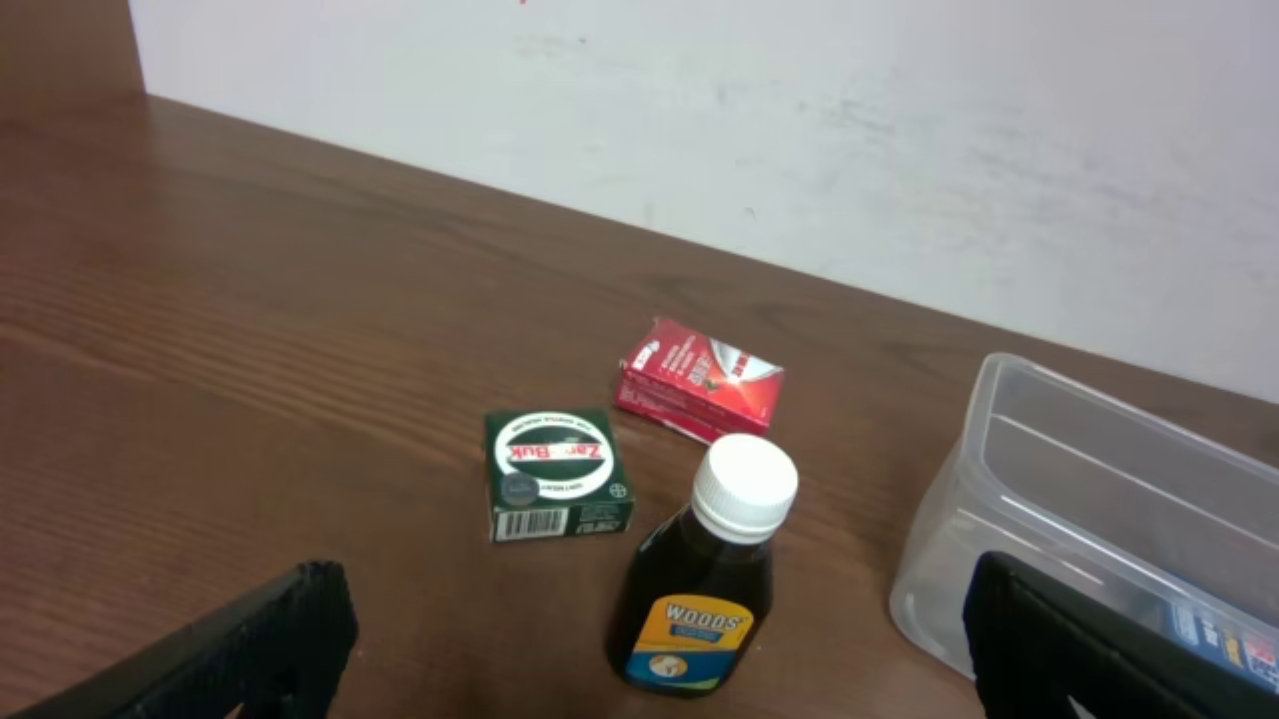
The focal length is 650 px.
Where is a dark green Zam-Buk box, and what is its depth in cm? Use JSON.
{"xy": [562, 496], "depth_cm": 28.6}
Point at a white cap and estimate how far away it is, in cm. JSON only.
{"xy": [748, 478], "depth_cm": 19.5}
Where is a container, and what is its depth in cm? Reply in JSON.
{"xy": [1082, 488], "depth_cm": 31.1}
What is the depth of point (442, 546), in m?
0.28
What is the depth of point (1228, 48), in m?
0.45
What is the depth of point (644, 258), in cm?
55.8
